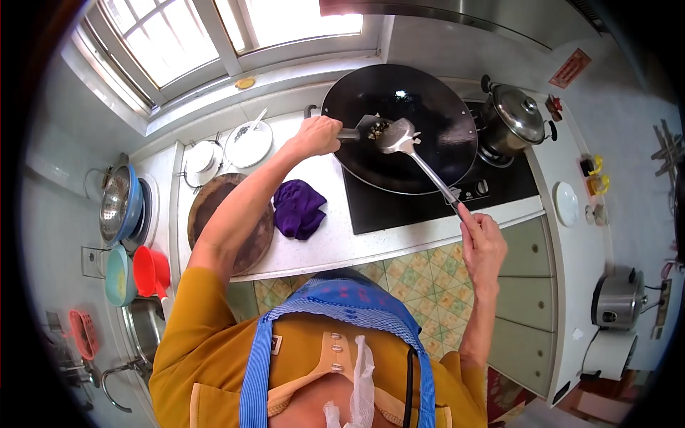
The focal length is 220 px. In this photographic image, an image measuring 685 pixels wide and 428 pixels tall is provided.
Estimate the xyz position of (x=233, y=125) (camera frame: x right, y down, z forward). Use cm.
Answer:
(-45.8, -32.0, 66.5)

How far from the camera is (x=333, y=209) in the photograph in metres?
0.643

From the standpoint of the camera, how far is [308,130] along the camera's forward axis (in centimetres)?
32.4

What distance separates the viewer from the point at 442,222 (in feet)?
2.129

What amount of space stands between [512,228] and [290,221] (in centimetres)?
85.5

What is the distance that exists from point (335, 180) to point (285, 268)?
30.5 cm

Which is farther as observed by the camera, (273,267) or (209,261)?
(273,267)

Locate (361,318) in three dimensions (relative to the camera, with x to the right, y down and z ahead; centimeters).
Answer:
(0.4, 13.6, 25.7)

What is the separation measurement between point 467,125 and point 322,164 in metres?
0.483

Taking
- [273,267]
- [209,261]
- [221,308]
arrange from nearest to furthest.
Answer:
[221,308] < [209,261] < [273,267]

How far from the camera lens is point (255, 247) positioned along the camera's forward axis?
1.891 feet

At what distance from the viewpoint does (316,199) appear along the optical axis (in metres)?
0.635

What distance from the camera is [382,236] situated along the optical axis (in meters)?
0.632

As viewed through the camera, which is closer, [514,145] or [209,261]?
[209,261]

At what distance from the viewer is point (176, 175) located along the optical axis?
0.624m

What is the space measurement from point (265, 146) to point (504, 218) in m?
0.864

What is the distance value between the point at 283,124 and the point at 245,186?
0.486 m

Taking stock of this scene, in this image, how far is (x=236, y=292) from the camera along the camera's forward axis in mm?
978

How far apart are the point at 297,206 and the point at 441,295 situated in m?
1.165

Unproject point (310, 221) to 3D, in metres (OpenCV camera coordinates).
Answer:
(-0.134, 0.028, 0.612)

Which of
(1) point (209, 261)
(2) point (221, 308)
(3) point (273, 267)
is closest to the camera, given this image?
(2) point (221, 308)

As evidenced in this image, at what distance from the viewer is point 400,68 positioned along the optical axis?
22.81 inches
